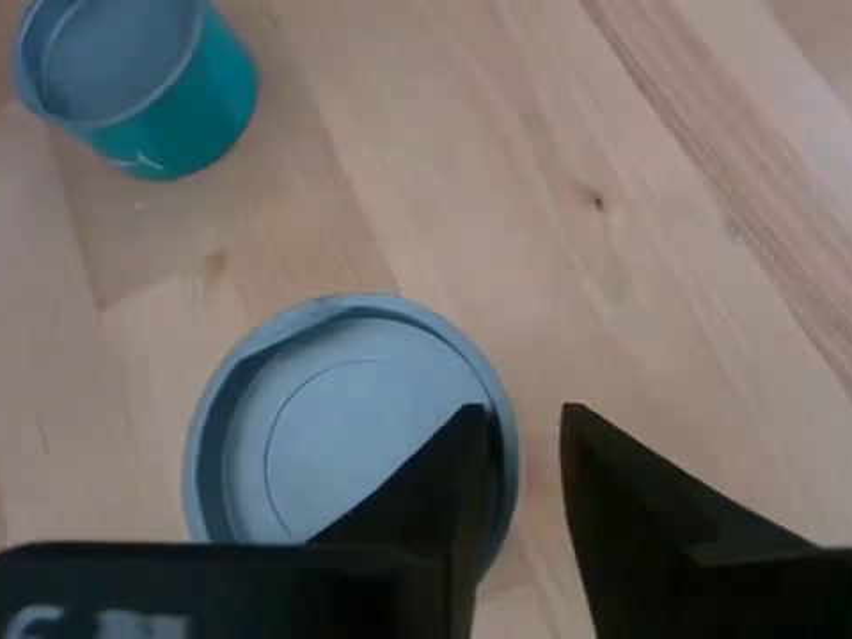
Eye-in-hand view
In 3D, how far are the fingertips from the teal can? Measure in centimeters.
Distance is 16.0 centimeters.
